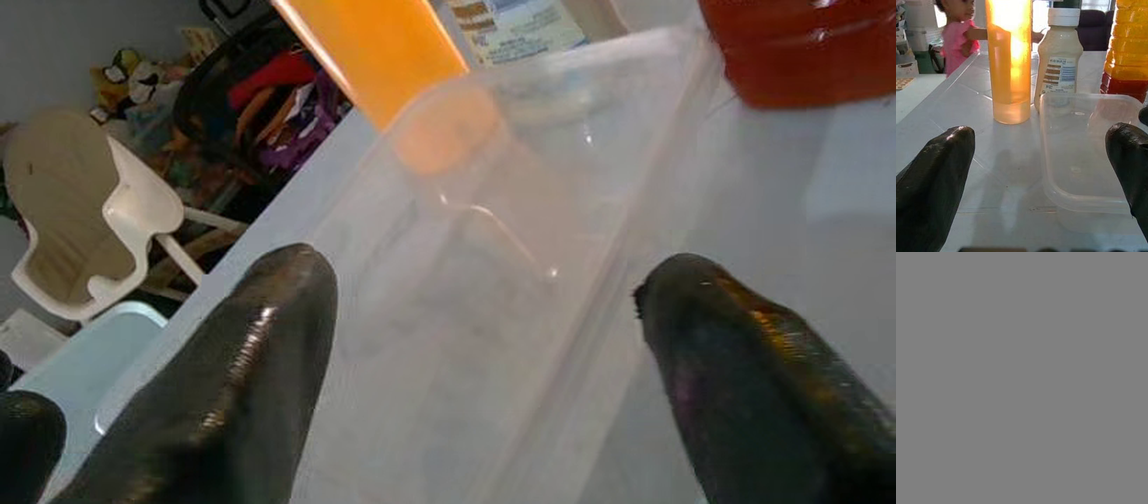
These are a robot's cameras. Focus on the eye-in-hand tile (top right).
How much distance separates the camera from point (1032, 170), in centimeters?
about 20.9 centimeters
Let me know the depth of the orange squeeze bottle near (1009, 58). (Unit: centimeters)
about 25.3 centimeters
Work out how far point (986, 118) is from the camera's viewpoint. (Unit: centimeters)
about 31.2 centimeters
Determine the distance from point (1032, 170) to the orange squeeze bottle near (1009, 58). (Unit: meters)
about 0.134 meters
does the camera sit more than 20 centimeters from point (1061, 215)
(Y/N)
N
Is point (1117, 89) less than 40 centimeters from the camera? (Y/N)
Y
